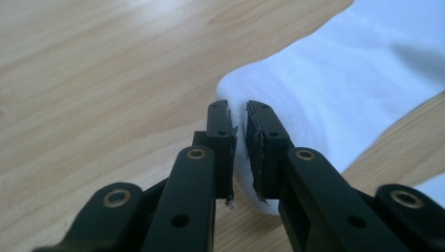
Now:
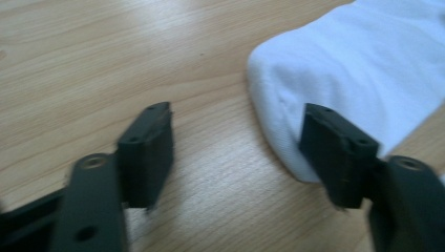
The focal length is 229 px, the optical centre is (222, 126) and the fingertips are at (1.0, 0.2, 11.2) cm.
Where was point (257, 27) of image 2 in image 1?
[222, 69]
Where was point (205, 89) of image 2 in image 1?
[176, 138]
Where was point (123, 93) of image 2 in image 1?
[106, 146]
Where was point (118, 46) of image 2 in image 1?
[99, 98]
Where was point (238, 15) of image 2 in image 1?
[205, 57]
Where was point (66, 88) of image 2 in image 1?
[59, 144]
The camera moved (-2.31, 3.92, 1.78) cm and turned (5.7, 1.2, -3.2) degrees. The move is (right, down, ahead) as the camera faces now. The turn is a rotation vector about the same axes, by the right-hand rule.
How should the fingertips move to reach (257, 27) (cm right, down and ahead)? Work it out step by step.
Match in image 1: (222, 69)
Lens distortion: small
Corrected for the turn = (222, 69) rotated by (-5.7, -1.2, 3.2) degrees = (220, 93)
Disparity in y = 93 - 27 = 66 px
Pixels from centre = 93 - 126 = -33 px
Depth = (focal length * move down - pixels from centre * move ahead) / disparity = (229 * 3.92 - (-33) * 1.78) / 66 = (897.68 - (-58.74)) / 66 = 956.42 / 66 = 14.5 cm
Right of the camera = (x - centre x) * depth / focal length = (257 - 222) * 14.5 / 229 = 2.2 cm
Down from the camera = (y - centre y) * depth / focal length = (27 - 126) * 14.5 / 229 = -6.3 cm
From the fingertips = (right, down, depth) - fingertips = (2.2, -6.3, 14.5) - (1.0, 0.2, 11.2) = (1.2, -6.5, 3.3) cm
Between the fingers? no
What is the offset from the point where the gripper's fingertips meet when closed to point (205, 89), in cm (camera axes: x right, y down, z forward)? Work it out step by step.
Match in image 1: (176, 138)
Lens distortion: small
Corrected for the turn = (176, 138) rotated by (-5.7, -1.2, 3.2) degrees = (169, 158)
Disparity in y = 158 - 89 = 69 px
Pixels from centre = 158 - 126 = 32 px
Depth = (focal length * move down - pixels from centre * move ahead) / disparity = (229 * 3.92 - 32 * 1.78) / 69 = (897.68 - 56.96) / 69 = 840.72 / 69 = 12.2 cm
Right of the camera = (x - centre x) * depth / focal length = (205 - 222) * 12.2 / 229 = -0.9 cm
Down from the camera = (y - centre y) * depth / focal length = (89 - 126) * 12.2 / 229 = -2.0 cm
From the fingertips = (right, down, depth) - fingertips = (-0.9, -2.0, 12.2) - (1.0, 0.2, 11.2) = (-1.9, -2.2, 1.0) cm
Between the fingers? no
